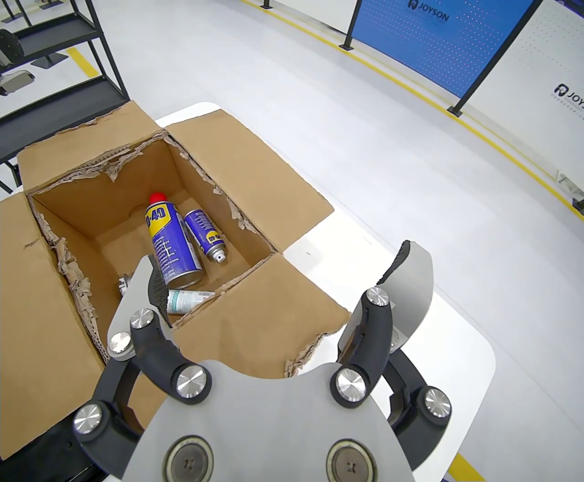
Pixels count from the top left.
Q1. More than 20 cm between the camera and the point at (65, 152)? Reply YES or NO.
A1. YES

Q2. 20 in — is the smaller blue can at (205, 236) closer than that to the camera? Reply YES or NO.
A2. YES

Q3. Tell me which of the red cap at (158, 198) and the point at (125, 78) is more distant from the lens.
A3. the point at (125, 78)

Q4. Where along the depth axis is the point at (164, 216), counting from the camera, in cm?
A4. ~40.8 cm

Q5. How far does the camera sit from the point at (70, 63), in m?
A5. ~1.762 m

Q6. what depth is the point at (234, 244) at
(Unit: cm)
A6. ~44.8 cm

